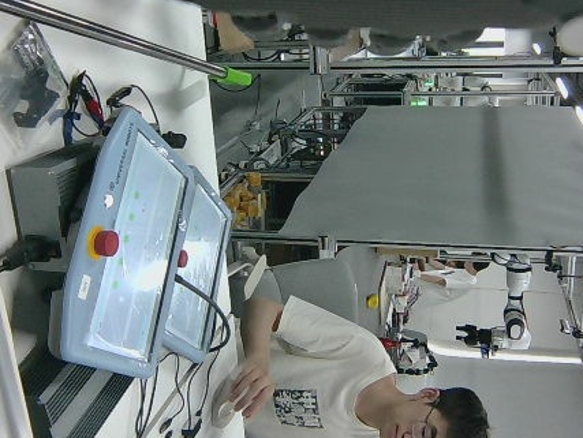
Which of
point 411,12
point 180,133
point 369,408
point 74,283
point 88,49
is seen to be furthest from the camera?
point 369,408

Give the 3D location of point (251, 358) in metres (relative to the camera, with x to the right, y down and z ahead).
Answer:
(-0.086, 0.307, 1.422)

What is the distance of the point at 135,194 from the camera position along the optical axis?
789mm

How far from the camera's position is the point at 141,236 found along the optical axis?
0.81 metres

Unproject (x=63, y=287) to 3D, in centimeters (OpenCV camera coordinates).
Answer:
(-23.9, 7.1, 68.6)

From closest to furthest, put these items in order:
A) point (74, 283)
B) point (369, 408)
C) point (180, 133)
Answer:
point (74, 283) → point (180, 133) → point (369, 408)

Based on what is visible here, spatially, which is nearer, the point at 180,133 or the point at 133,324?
the point at 133,324

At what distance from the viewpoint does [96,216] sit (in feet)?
2.32

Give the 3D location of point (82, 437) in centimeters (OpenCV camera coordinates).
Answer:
(-23.7, 24.8, 74.9)

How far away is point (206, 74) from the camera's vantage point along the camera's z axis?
1.10 meters

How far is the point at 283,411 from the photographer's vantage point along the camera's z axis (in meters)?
1.60

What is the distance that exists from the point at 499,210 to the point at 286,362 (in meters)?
0.81

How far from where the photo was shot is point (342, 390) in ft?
5.11

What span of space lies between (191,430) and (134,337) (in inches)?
18.86

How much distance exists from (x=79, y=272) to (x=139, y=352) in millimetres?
176

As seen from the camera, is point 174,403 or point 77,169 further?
point 174,403

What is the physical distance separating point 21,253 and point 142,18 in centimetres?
41.9

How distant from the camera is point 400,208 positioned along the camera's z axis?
1.96 metres

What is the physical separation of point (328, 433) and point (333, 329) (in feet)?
0.83

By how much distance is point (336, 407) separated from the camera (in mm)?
1563

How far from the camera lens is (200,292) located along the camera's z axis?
3.370 feet

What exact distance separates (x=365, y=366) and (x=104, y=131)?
0.97 m

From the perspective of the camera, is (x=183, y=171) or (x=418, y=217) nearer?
(x=183, y=171)
